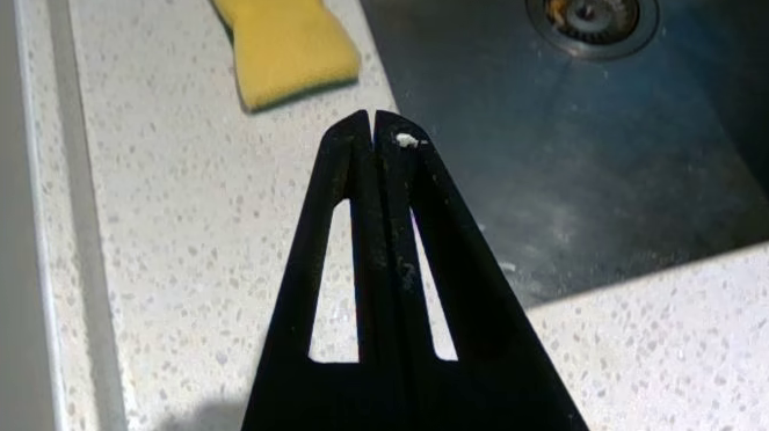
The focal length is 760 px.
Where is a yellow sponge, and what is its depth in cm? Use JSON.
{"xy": [294, 48], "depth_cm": 40.1}
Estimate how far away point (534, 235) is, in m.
0.593
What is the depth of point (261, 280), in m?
0.369
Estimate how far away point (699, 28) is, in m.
0.667
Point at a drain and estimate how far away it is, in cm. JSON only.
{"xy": [593, 4], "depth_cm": 68.2}
